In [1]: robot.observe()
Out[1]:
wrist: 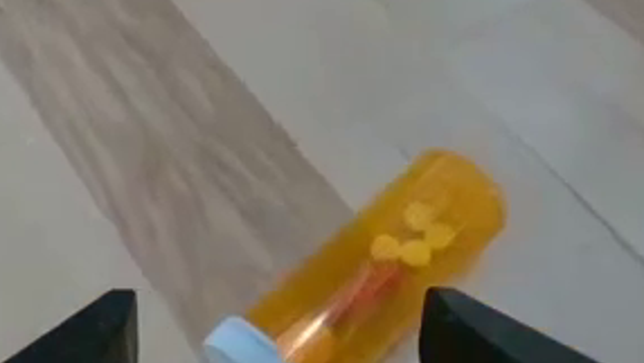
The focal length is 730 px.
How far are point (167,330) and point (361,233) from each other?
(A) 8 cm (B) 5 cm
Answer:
B
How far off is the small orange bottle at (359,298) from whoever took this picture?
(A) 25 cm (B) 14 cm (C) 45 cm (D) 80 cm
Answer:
B
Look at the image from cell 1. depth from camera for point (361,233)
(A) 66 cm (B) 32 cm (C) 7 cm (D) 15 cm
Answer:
D
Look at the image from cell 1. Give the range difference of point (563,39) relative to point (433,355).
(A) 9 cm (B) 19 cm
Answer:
A
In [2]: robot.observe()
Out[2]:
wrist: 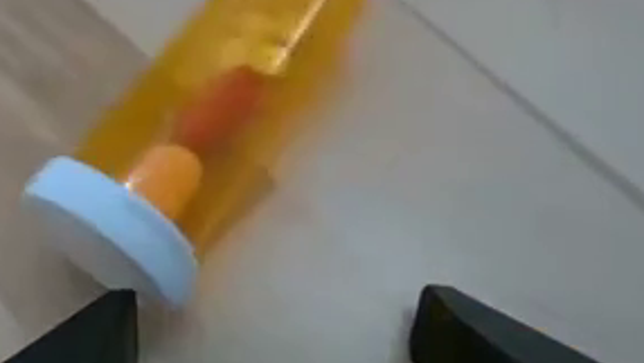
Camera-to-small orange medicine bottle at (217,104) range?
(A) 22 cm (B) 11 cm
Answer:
B
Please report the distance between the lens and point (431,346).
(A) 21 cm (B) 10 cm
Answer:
B
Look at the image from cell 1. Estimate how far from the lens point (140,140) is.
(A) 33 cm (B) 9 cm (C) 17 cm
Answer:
C
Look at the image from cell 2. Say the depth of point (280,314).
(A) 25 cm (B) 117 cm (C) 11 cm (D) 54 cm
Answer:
C
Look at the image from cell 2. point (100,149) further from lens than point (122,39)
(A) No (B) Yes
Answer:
A
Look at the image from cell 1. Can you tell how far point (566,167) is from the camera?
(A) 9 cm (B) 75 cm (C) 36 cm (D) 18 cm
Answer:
D
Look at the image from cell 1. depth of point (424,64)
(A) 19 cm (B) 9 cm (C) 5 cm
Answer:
A
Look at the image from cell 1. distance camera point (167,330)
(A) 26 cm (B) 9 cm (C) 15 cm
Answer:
C
